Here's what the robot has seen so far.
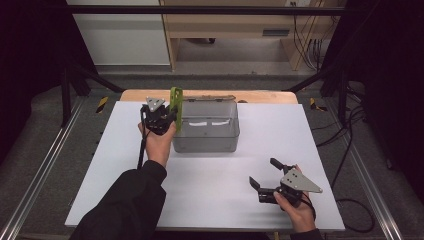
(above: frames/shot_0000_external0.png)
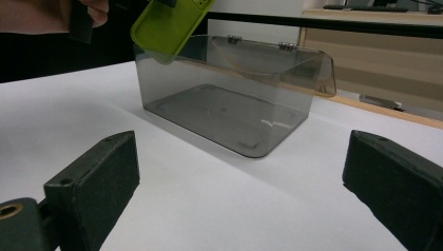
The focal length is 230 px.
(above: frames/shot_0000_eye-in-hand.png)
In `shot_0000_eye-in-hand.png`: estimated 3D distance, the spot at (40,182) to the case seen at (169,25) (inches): 10
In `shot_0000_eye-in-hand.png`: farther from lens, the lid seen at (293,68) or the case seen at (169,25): case
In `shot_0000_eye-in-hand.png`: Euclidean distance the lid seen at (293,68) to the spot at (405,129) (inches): 9
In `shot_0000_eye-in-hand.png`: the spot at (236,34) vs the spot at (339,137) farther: spot at (236,34)
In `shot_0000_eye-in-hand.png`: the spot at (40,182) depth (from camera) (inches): 9
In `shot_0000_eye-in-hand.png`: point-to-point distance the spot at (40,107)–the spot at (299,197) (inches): 16
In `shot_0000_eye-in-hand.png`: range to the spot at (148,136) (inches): 12
